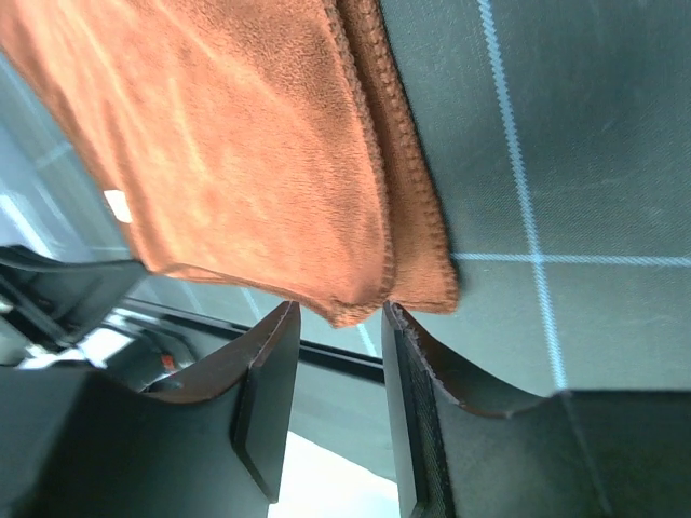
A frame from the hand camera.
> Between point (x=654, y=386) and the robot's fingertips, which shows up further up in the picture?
The robot's fingertips
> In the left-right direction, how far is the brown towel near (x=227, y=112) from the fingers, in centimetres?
Left by 5.3 centimetres
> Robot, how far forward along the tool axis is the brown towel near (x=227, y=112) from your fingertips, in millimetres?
Approx. 94 millimetres
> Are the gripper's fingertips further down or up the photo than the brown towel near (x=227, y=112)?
Down
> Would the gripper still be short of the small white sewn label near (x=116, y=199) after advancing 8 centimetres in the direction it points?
Yes
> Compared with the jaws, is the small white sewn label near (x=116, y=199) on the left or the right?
Left
